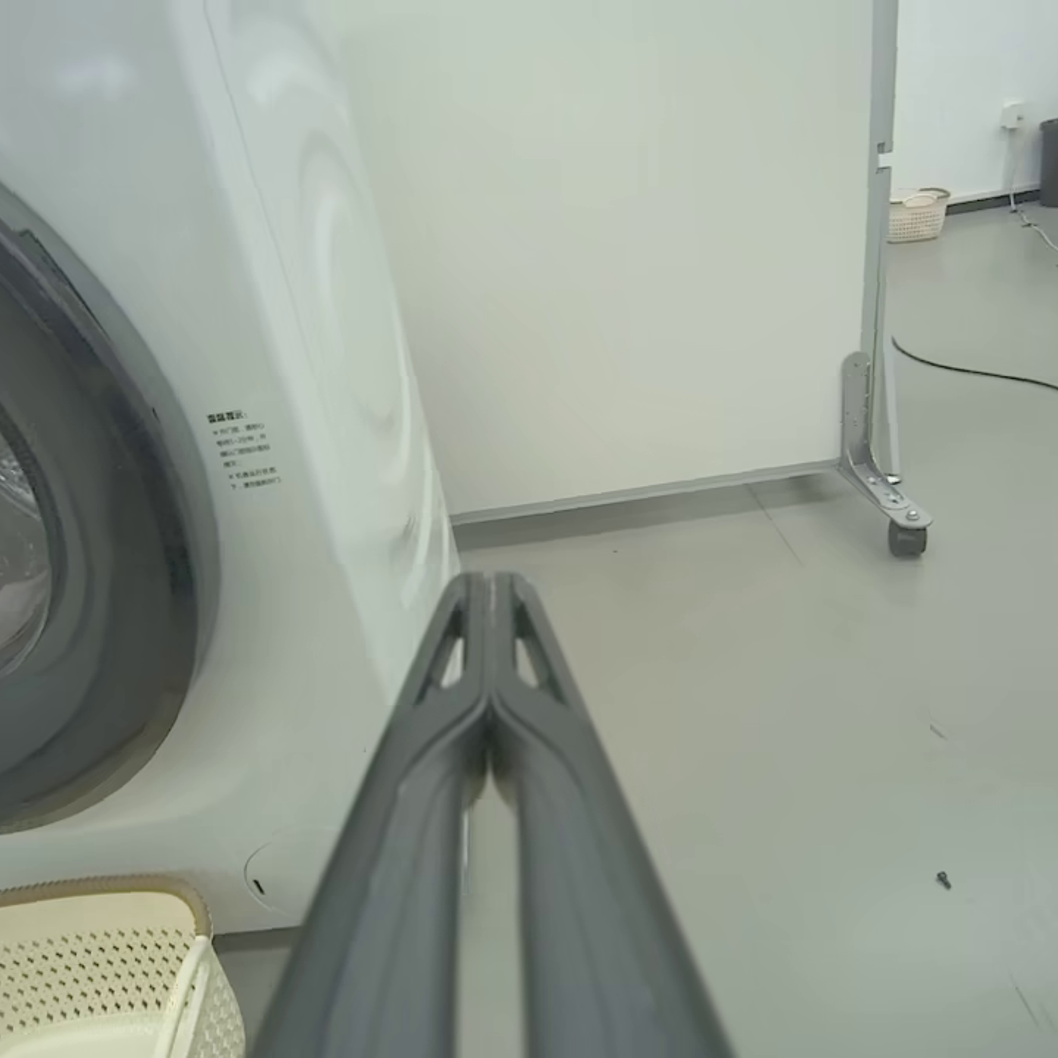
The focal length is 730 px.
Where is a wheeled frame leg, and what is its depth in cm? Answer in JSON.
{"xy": [861, 472], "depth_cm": 100.6}
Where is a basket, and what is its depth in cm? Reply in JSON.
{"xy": [65, 967], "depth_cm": 57.1}
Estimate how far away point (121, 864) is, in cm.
56.5
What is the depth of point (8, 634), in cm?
50.0
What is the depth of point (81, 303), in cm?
33.9
